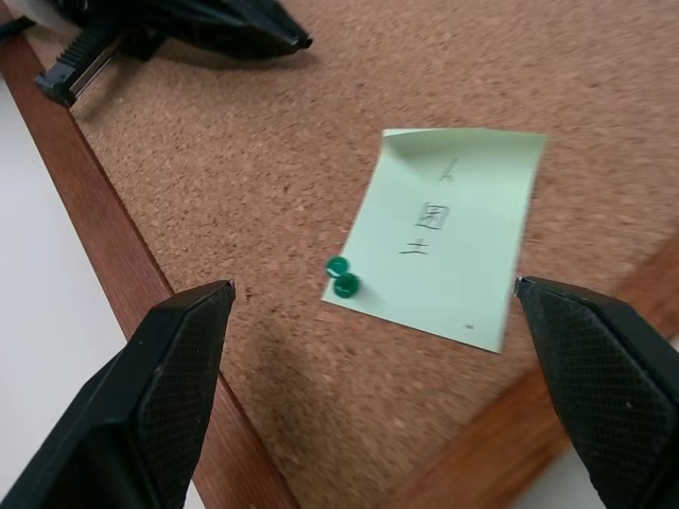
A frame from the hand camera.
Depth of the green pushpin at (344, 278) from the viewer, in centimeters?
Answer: around 12.1 centimeters
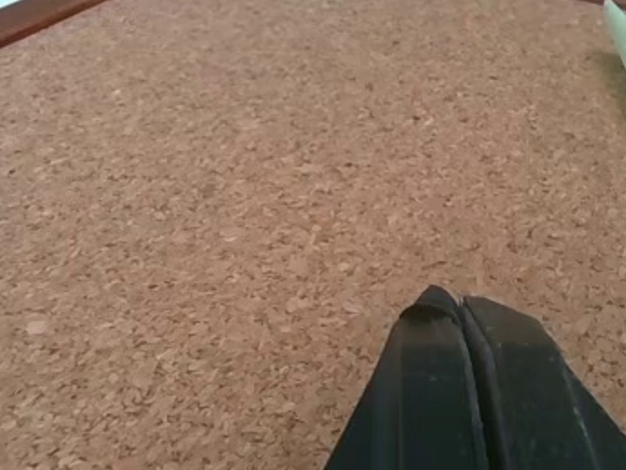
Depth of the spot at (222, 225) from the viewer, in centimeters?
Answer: around 14.4 centimeters
